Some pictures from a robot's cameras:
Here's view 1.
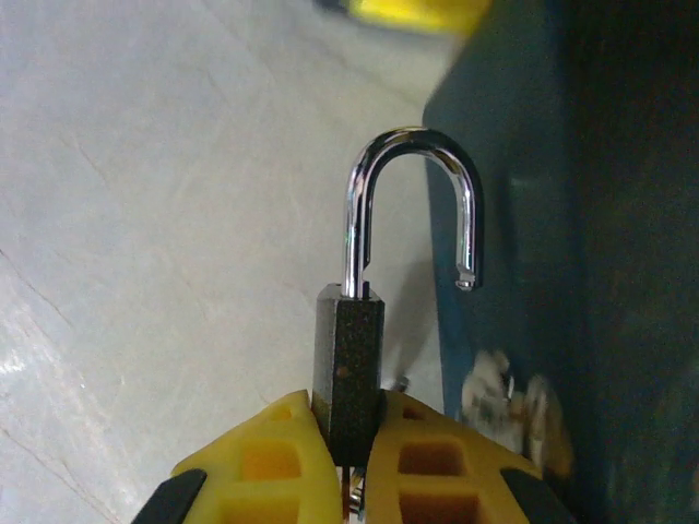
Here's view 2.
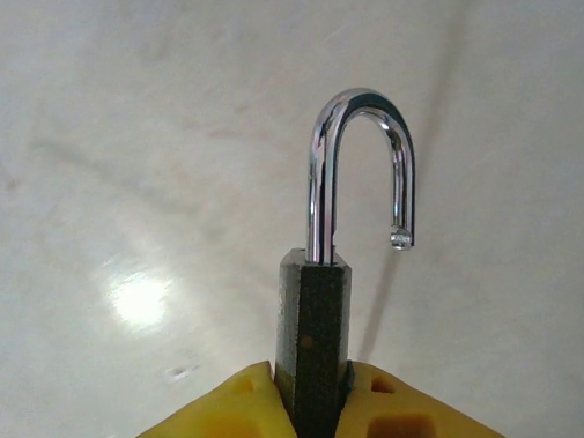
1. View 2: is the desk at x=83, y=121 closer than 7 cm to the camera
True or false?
False.
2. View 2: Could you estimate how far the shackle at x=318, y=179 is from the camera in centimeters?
7.8 cm.
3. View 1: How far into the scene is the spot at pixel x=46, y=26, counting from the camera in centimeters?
12.2 cm.
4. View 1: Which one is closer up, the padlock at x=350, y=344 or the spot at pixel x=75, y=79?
The padlock at x=350, y=344.
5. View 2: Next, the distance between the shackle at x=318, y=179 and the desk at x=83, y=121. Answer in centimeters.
11.3 cm.
